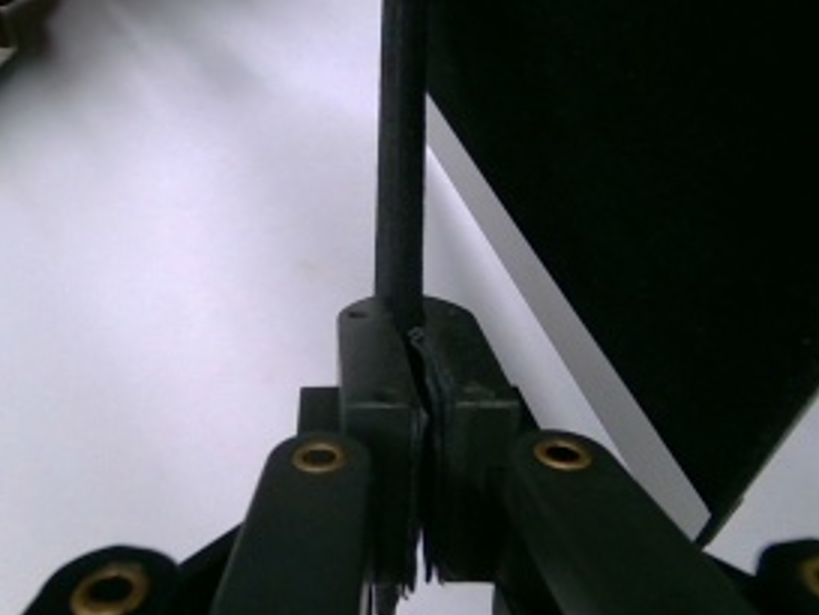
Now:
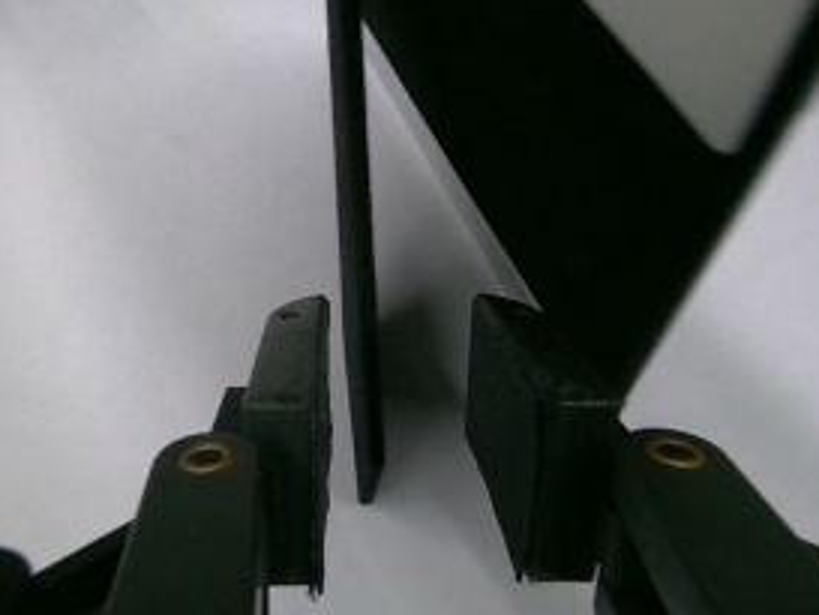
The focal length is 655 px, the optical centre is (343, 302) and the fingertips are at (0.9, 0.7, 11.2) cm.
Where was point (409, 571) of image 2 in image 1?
out of view
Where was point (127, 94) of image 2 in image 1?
[258, 216]
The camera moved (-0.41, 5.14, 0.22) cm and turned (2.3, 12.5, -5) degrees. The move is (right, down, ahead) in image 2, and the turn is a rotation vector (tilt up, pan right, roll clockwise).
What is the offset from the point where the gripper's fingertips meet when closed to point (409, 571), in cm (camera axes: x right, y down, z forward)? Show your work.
In image 1: out of view, so can't triangulate
Depth ≈ 16.2 cm
Right of the camera = (x - centre x) * depth / focal length = (409 - 343) * 16.2 / 655 = 1.6 cm
Down from the camera = (y - centre y) * depth / focal length = (571 - 302) * 16.2 / 655 = 6.7 cm
From the fingertips = (right, down, depth) - fingertips = (1.6, 6.7, 16.2) - (0.9, 0.7, 11.2) = (0.7, 6.0, 5.0) cm
Between the fingers? no
